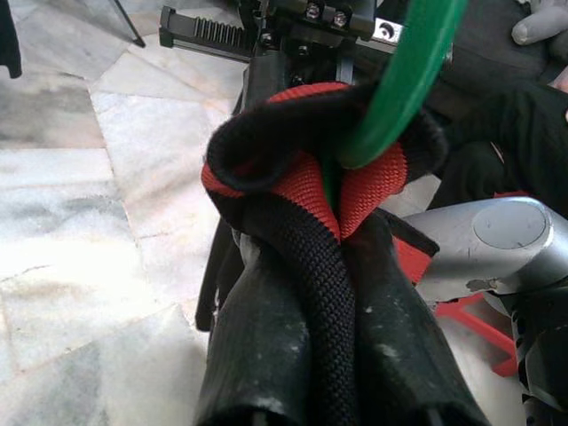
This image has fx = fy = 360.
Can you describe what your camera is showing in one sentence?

Dark gripper fingers are up against a red and black knitted fabric with a curved green piece passing through it, above a pale marble-like tiled floor with a silver and black mechanical part to the right.

The point @ column 399, row 81 or the surface at column 535, row 240: which one is nearer the camera?

The point @ column 399, row 81

Determine the distance from the surface at column 15, row 343 to the surface at column 323, row 46.

33.2 inches

is the surface at column 336, row 239 nearer to camera compared to the surface at column 323, row 46
Answer yes or no.

Yes

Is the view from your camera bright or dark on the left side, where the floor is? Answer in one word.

Bright

How far do you reckon the surface at column 548, row 399 is from the point @ column 399, row 81?

10.4 inches

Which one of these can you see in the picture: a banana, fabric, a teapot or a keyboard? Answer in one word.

Fabric

